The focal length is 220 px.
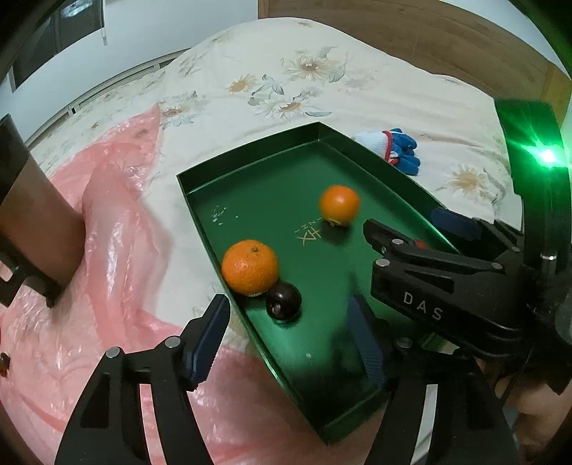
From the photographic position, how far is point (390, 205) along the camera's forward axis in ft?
0.755

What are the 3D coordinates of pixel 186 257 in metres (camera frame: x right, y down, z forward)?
(-0.099, 0.016, 0.198)

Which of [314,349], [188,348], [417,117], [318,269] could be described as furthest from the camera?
[417,117]

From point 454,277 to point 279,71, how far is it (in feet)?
1.984

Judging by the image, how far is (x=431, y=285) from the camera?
0.078 m

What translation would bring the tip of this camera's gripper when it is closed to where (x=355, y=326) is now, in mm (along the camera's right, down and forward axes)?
(33, 7, -33)

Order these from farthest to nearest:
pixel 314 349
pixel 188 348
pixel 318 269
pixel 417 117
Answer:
pixel 417 117, pixel 318 269, pixel 314 349, pixel 188 348

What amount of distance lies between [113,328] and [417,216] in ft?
1.104

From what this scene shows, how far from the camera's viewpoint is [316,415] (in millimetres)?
119

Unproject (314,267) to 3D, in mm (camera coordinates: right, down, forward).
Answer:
(24, 23, 191)

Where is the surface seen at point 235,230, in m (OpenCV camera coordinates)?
(-0.053, -0.011, 0.220)

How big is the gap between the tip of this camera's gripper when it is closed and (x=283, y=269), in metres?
0.062

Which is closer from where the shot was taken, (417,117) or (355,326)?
(355,326)

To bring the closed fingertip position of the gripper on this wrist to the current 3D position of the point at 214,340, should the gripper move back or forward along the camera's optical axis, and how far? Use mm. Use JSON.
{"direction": "back", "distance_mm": 42}

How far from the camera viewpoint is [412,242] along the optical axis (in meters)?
0.114

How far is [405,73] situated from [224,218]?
594 mm

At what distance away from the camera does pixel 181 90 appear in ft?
1.641

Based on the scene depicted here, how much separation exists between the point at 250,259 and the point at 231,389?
9.6cm

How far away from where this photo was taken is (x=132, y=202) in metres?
0.180

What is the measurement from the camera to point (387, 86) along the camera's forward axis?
1.251ft

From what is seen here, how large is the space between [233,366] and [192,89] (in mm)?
682

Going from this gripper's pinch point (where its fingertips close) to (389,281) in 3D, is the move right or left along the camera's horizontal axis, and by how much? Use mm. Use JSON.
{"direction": "right", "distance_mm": 49}

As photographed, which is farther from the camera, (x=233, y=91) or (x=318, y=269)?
(x=233, y=91)

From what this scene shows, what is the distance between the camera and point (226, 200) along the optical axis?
0.810ft

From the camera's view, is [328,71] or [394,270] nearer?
[394,270]

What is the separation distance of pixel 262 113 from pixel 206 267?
1.062 feet

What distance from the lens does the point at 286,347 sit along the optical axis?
0.152 m
